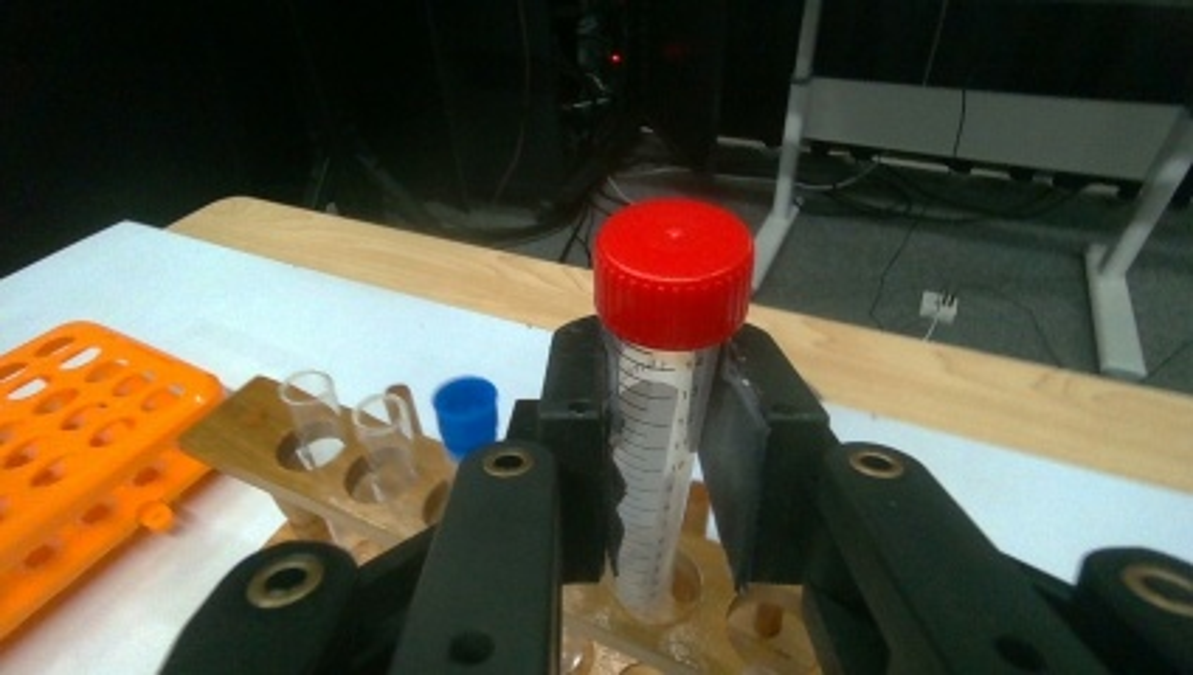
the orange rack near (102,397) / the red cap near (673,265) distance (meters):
0.31
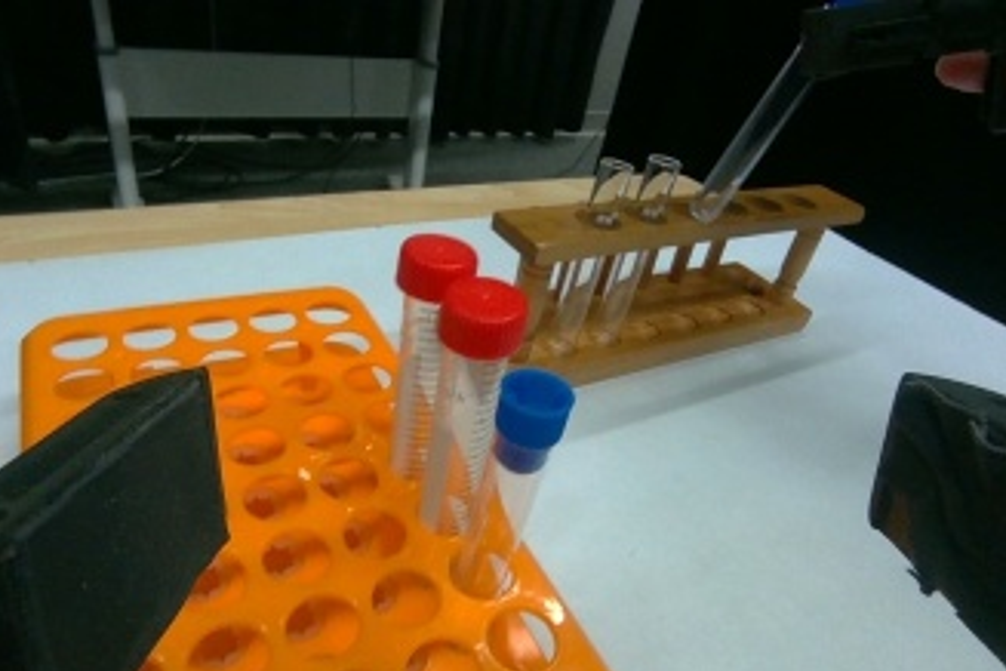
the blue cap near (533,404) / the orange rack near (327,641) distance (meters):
0.08
